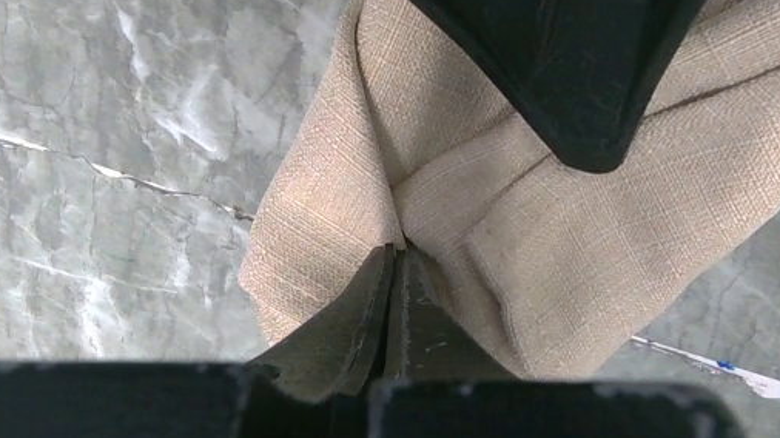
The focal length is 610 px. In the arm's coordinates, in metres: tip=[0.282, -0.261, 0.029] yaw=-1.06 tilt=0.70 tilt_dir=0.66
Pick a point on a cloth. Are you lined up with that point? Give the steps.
Cloth: at (555, 261)
Going straight down, the gripper lands at: (408, 244)
Error right in the picture ≈ 0.039 m
Error up in the picture ≈ 0.001 m
Picture right, in the arm's axes = (cos(yaw), sin(yaw)) = (cos(-1.06), sin(-1.06)) = (0.489, -0.872)
Picture up, in the arm's axes = (-sin(yaw), cos(yaw)) = (0.872, 0.489)
Move = error right × picture right + error up × picture up = 0.039 × (0.489, -0.872) + 0.001 × (0.872, 0.489) = (0.020, -0.034) m
Target = tip + move = (0.282, -0.261) + (0.020, -0.034) = (0.302, -0.295) m
Length of the move = √(0.020² + (-0.034)²) = 0.039 m
Lined up (within 0.02 m)? 0.039 ≥ 0.02, so no
